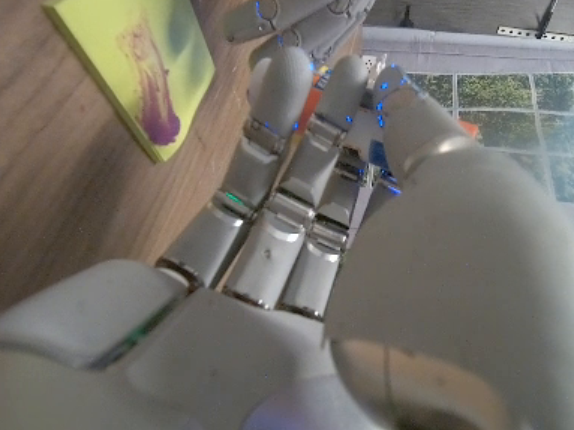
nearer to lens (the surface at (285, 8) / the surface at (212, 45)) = surface at (285, 8)
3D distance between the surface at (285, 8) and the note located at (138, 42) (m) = 0.08
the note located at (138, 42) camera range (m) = 0.18
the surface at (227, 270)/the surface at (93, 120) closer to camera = surface at (227, 270)
